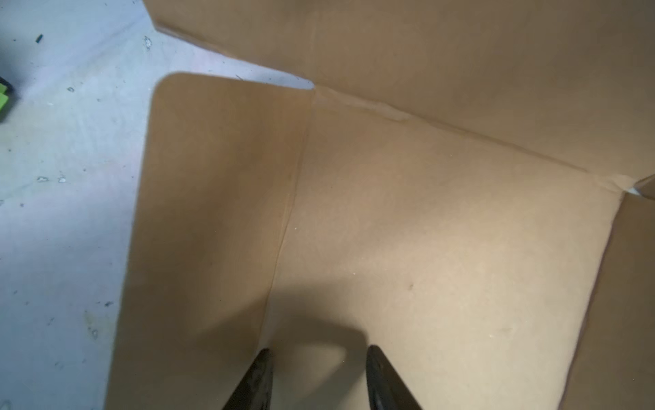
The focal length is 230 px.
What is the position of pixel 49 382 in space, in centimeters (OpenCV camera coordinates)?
(-12.2, 6.7, 10.3)

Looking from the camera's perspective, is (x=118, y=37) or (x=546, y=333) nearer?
(x=546, y=333)

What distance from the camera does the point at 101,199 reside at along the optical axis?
119 millimetres

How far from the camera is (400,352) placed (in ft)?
0.346

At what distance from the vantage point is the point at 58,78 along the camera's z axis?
127mm

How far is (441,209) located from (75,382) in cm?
18.1

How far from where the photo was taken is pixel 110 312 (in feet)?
0.362

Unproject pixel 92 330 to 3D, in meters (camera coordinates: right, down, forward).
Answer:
(-0.107, 0.047, 0.108)

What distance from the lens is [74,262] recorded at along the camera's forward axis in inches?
4.44

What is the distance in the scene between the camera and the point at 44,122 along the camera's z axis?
123 mm

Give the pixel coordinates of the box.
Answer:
(425, 231)

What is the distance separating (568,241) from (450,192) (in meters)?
0.054

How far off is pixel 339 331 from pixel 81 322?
0.403 ft

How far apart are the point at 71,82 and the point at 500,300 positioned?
243mm

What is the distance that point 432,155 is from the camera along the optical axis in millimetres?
98

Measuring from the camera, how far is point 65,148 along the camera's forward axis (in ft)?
0.398
